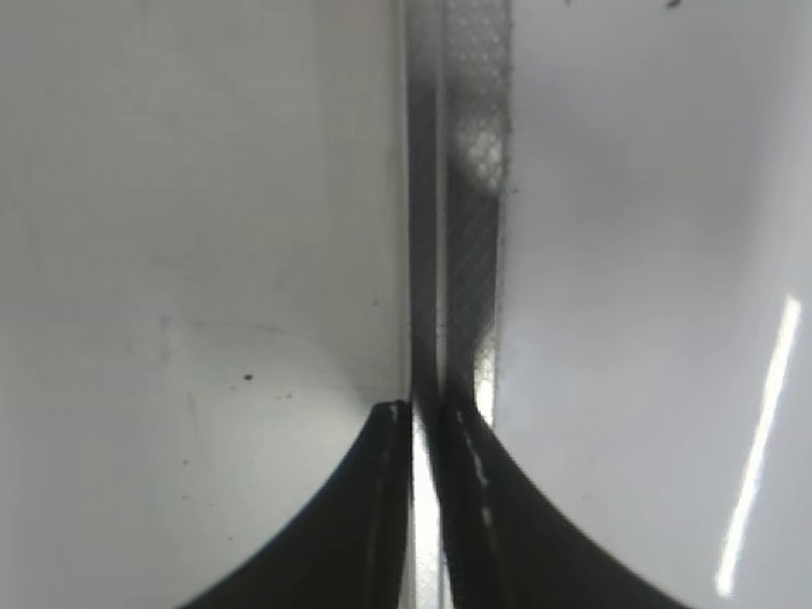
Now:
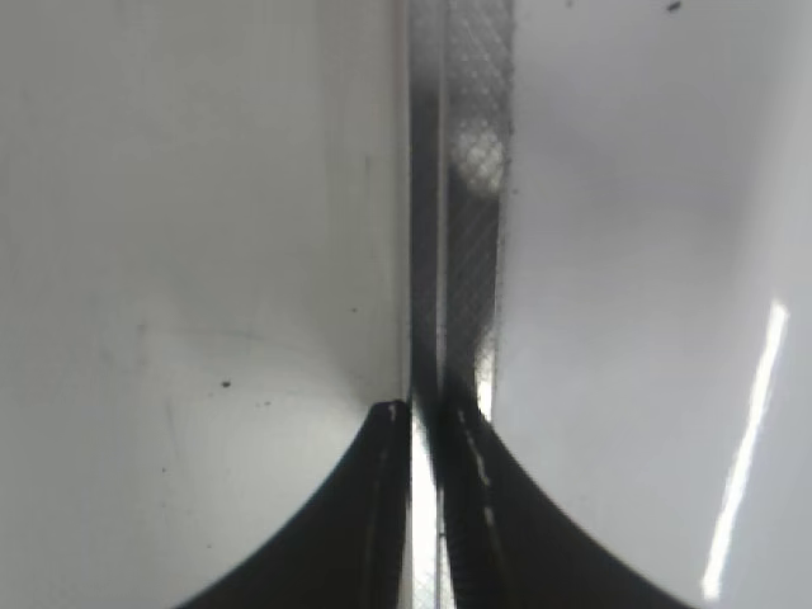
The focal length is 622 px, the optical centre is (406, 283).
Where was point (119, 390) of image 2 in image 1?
[141, 383]
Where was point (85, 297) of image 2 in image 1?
[108, 293]
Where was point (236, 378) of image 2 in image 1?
[253, 372]
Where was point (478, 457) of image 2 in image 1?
on the gripper
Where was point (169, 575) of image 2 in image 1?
[189, 566]
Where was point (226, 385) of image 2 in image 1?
[247, 377]
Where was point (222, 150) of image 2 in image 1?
[240, 148]
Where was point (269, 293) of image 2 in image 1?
[286, 288]
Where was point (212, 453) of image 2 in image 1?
[231, 446]
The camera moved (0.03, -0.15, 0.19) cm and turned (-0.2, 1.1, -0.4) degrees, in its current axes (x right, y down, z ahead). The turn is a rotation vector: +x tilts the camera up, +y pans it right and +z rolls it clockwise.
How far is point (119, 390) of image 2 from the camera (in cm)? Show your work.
Match in image 1: (141, 383)
Lens distortion: small
Corrected for the turn = (141, 383) rotated by (0.2, -1.1, 0.4) degrees = (126, 380)
Disparity in y = 380 - 390 = -10 px
Pixels from centre = 380 - 283 = 97 px
Depth = (focal length * move down - pixels from centre * move ahead) / disparity = (622 * (-0.15) - 97 * 0.19) / (-10) = (-93.3 - 18.43) / (-10) = -111.73 / (-10) = 11.2 cm
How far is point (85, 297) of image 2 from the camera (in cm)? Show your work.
Match in image 1: (108, 293)
Lens distortion: small
Corrected for the turn = (108, 293) rotated by (0.2, -1.1, 0.4) degrees = (93, 289)
Disparity in x = 93 - 85 = 8 px, too small to triangulate
Depth by eye ≈ 11.0 cm
